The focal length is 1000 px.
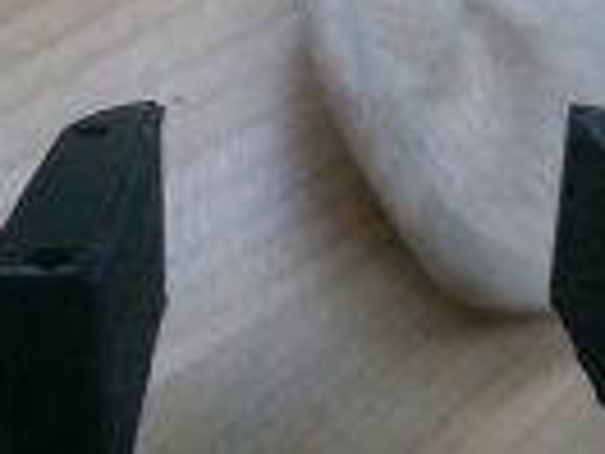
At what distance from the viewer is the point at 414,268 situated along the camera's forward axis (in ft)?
0.454

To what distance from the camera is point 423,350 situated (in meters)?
0.133

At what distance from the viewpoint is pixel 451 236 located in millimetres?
129

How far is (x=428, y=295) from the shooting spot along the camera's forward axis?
0.137 metres

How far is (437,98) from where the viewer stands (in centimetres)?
13.4

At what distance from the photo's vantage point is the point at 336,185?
0.142 metres

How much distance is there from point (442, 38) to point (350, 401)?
2.08 inches

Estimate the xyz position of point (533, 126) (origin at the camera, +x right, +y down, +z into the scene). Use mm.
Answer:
(32, -14, 138)

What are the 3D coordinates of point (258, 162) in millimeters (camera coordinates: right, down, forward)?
(-6, -9, 142)

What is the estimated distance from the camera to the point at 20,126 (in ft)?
0.460

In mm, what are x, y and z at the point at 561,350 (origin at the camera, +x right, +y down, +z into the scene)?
(34, 16, 133)

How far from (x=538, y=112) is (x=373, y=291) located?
3.4 centimetres

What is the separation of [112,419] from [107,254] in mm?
13

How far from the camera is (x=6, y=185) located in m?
0.136

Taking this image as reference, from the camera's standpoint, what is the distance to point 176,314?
0.431ft
